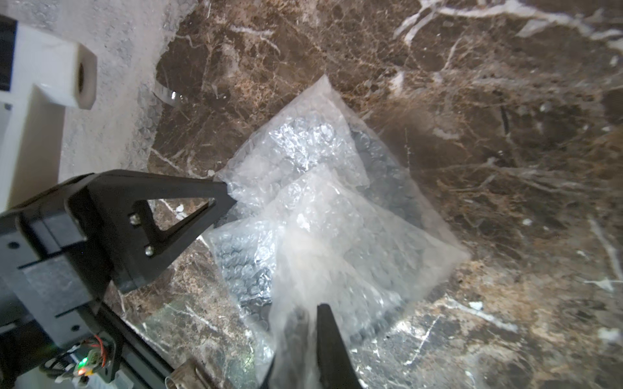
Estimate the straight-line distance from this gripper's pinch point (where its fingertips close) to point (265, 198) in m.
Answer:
0.084

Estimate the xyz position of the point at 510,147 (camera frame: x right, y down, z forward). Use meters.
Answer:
(0.122, -0.026, 0.133)

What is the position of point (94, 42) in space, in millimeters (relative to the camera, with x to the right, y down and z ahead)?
(-263, -172, 266)

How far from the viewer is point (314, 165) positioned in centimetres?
14.6

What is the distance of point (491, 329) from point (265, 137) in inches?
7.54

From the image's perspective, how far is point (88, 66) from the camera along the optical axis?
0.389 ft

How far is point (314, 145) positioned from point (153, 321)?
0.294m

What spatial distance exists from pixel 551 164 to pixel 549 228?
0.035m

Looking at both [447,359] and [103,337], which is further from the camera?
[103,337]

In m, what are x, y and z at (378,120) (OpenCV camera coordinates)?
(0.050, -0.050, 0.160)

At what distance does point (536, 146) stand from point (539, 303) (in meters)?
0.088

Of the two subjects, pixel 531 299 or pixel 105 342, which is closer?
pixel 531 299

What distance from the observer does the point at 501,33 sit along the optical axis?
13.1 cm

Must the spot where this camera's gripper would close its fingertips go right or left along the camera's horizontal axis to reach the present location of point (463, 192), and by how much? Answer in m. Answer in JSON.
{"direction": "right", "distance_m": 0.100}

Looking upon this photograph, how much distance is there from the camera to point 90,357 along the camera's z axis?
0.916 ft

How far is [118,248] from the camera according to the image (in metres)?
0.128

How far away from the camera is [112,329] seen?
29.5 cm

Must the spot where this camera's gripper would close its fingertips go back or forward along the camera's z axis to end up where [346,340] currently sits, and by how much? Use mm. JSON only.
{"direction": "back", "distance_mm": 23}

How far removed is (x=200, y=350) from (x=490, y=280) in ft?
0.924

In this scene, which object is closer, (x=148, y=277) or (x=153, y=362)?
(x=148, y=277)

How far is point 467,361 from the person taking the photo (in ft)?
0.485

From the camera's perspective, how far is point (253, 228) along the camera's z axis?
0.160 meters

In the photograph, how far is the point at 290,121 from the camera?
148 mm

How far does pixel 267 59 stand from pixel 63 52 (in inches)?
4.97

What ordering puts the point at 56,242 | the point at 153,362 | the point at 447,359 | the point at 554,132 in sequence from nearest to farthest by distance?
the point at 56,242
the point at 554,132
the point at 447,359
the point at 153,362

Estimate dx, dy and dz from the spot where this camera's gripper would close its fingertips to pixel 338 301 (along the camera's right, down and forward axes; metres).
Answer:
(0.017, 0.015, 0.045)

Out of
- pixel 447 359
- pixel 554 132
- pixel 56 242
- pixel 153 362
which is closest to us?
pixel 56 242
